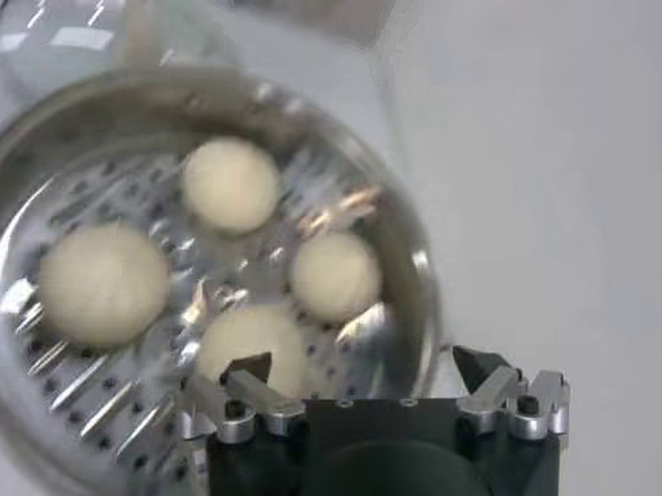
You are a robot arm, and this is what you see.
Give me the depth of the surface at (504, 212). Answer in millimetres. 562
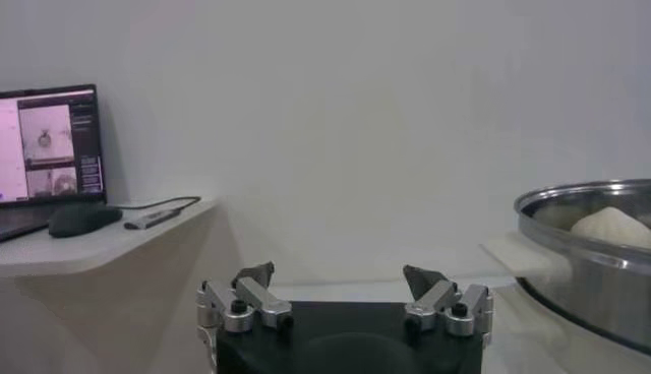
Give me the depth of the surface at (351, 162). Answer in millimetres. 666
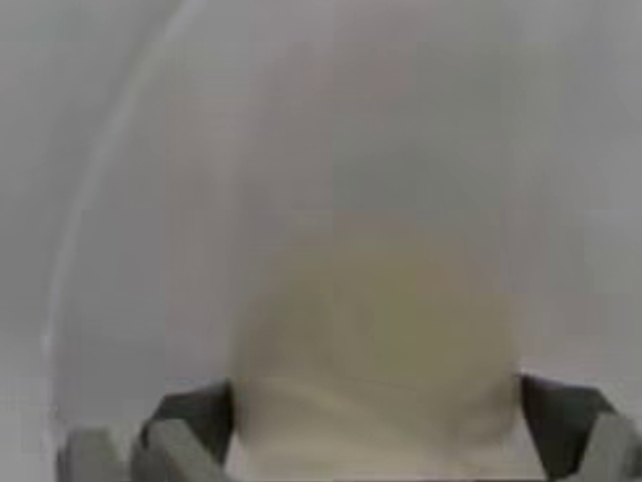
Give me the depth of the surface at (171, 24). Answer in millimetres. 228
